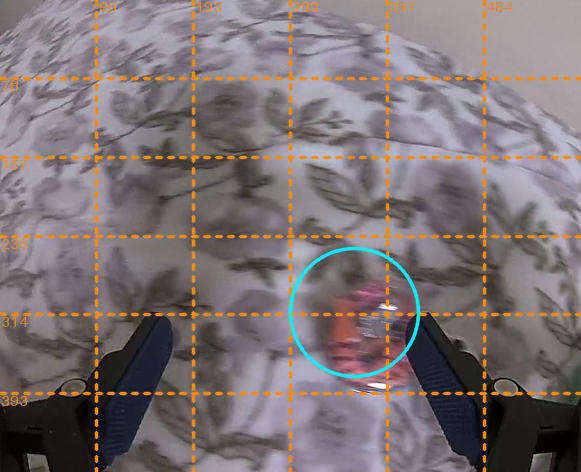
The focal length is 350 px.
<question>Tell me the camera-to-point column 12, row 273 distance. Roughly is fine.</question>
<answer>~22 cm</answer>
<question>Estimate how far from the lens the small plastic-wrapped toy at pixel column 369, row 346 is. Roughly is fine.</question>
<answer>~19 cm</answer>
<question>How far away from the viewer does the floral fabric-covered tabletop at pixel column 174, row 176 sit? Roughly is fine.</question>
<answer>~26 cm</answer>
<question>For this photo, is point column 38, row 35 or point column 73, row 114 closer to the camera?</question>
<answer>point column 73, row 114</answer>
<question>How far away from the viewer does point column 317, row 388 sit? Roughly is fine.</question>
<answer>~20 cm</answer>
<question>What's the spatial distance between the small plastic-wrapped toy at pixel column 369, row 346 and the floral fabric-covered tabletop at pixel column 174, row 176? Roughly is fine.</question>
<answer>~19 cm</answer>
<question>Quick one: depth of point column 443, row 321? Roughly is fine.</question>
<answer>~22 cm</answer>
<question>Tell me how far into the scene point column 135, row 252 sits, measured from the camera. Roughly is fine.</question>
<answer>~23 cm</answer>
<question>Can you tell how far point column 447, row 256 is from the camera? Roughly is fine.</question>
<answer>~24 cm</answer>
